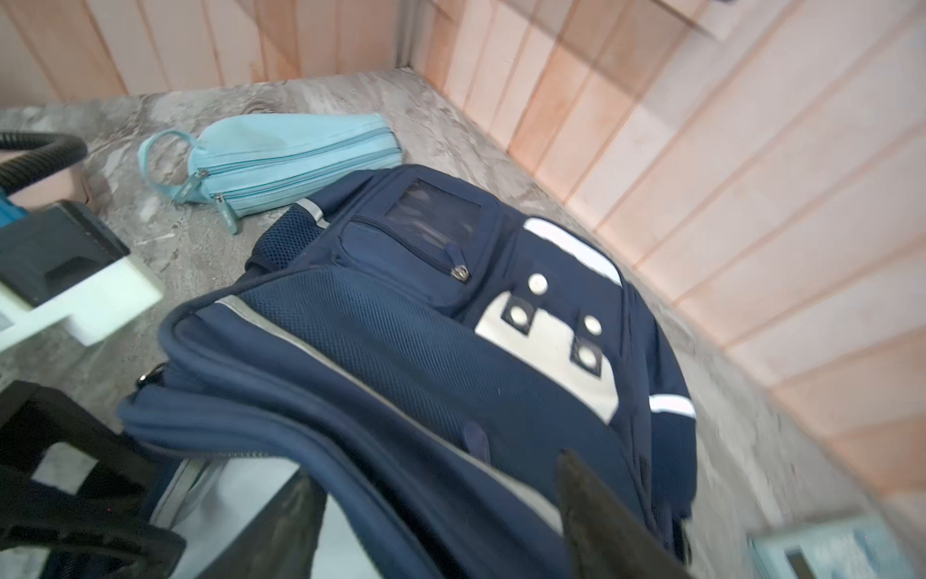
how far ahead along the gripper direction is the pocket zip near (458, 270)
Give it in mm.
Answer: Approx. 179 millimeters.
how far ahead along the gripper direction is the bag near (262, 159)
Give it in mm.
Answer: Approx. 290 millimeters.
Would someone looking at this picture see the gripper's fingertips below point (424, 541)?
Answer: No.
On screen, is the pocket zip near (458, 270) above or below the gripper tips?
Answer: Above.
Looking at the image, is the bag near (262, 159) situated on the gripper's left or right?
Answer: Left.
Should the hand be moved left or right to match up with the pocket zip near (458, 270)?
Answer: Right.
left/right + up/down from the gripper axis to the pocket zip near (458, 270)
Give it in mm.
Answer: Right 17 millimeters, then down 23 millimeters.
